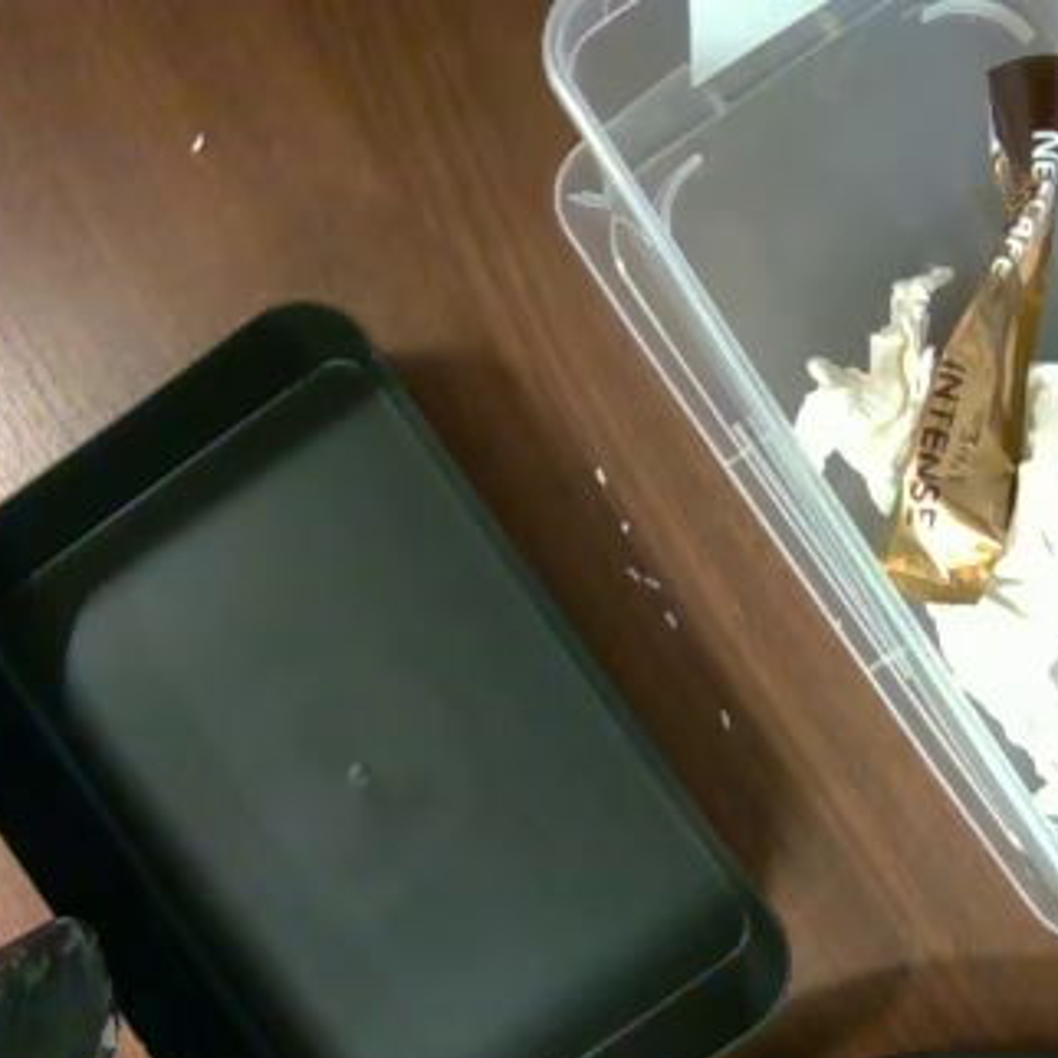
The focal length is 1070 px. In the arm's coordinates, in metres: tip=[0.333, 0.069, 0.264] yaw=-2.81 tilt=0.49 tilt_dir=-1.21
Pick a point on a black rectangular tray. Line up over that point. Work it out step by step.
Black rectangular tray: at (317, 773)
Where the gripper would land: (647, 722)
Gap right in the image ≈ -0.114 m
Gap up in the image ≈ -0.019 m
Image right, in the arm's axes = (cos(yaw), sin(yaw)) = (cos(-2.81), sin(-2.81)) = (-0.946, -0.326)
Image up, in the arm's axes = (-sin(yaw), cos(yaw)) = (0.326, -0.946)
Move = gap right × image right + gap up × image up = -0.114 × (-0.946, -0.326) + (-0.019) × (0.326, -0.946) = (0.102, 0.055) m
Target = tip + move = (0.333, 0.069) + (0.102, 0.055) = (0.435, 0.124) m
Length of the move = √(0.102² + 0.055²) = 0.116 m
Lined up already (within 0.02 m)? 0.116 ≥ 0.02, so no
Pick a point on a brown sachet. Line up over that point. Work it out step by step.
Brown sachet: at (944, 547)
Where the gripper would land: (647, 722)
Gap right in the image ≈ 0.093 m
Gap up in the image ≈ 0.058 m
Image right, in the arm's axes = (cos(yaw), sin(yaw)) = (cos(-2.81), sin(-2.81)) = (-0.946, -0.326)
Image up, in the arm's axes = (-sin(yaw), cos(yaw)) = (0.326, -0.946)
Move = gap right × image right + gap up × image up = 0.093 × (-0.946, -0.326) + 0.058 × (0.326, -0.946) = (-0.069, -0.085) m
Target = tip + move = (0.333, 0.069) + (-0.069, -0.085) = (0.264, -0.016) m
Length of the move = √((-0.069)² + (-0.085)²) = 0.109 m
Lined up already (within 0.02 m)? 0.109 ≥ 0.02, so no
